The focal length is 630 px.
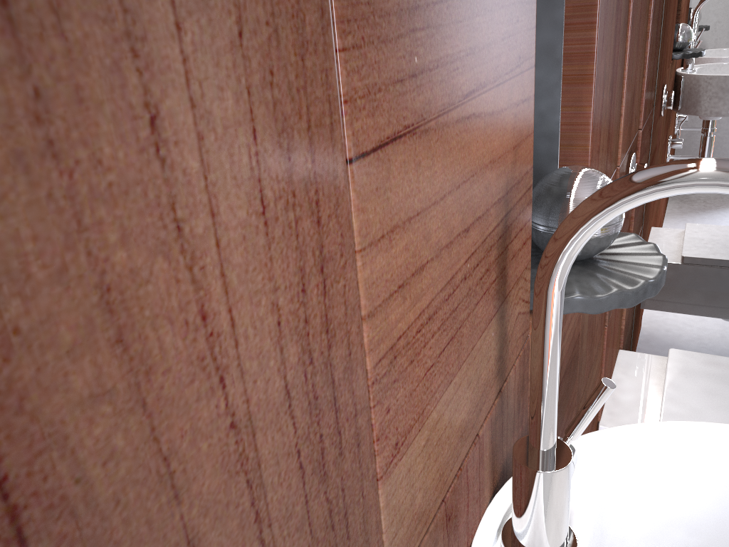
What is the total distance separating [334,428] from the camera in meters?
0.26

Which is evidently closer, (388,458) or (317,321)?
(317,321)

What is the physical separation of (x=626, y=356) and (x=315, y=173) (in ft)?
4.87

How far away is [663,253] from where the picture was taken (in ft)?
5.65

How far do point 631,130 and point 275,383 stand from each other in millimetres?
1188

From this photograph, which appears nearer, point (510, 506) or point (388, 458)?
point (388, 458)

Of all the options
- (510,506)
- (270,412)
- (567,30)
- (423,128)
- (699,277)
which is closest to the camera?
(270,412)

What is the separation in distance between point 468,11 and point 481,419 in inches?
11.3

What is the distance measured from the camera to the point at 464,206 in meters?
0.38

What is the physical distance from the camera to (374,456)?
30 centimetres

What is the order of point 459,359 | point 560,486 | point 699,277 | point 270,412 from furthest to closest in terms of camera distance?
1. point 699,277
2. point 560,486
3. point 459,359
4. point 270,412

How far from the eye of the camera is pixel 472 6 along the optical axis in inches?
14.0

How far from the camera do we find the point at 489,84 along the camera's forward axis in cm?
40

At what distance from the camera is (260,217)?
0.66 ft

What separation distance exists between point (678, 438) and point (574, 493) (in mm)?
129

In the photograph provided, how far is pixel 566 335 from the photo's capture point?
0.80 meters

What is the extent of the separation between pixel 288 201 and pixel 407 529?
226 mm

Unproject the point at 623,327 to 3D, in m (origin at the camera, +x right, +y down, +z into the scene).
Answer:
(0.64, 0.13, 1.55)

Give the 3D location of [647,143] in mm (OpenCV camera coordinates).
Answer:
(692, -318, 1544)

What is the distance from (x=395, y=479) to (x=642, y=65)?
3.96ft

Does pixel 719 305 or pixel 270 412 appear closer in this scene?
pixel 270 412

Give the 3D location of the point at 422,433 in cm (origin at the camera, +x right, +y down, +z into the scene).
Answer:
(3, 9, 36)

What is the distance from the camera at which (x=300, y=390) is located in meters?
0.24
